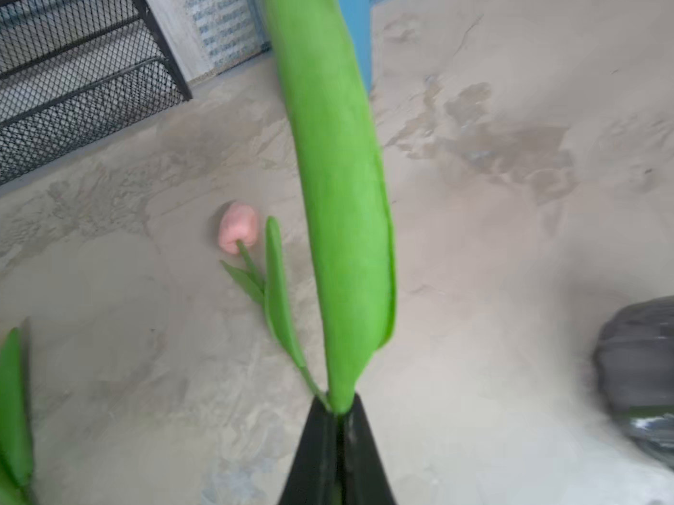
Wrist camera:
> From the camera, how far is the pink tulip at pixel (x=237, y=233)? Roughly is fine.
29 cm
> Is the gap between the camera and the surface at (x=307, y=185) smaller than 3.9 cm?
nope
> Camera-to-surface at (x=583, y=152) range? Roughly is fine.
31 cm
